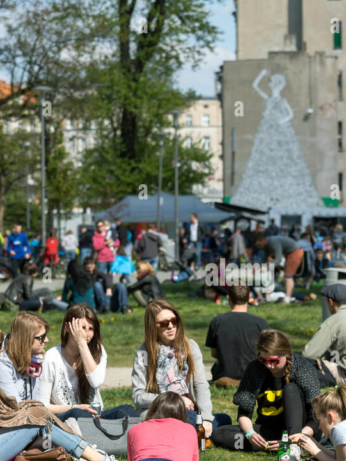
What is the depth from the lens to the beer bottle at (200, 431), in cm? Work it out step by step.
Edge pixels: (197, 411), (203, 451)
True span across the line of sight ≈ 33.7 cm
Span in pixels = √((203 - 197)² + (451 - 411)²) = 40 px
Focal length ≈ 1000 px
Distance from the camera = focal length · true span / span in pixels = 1000 · 33.7 / 40 = 842.5 cm
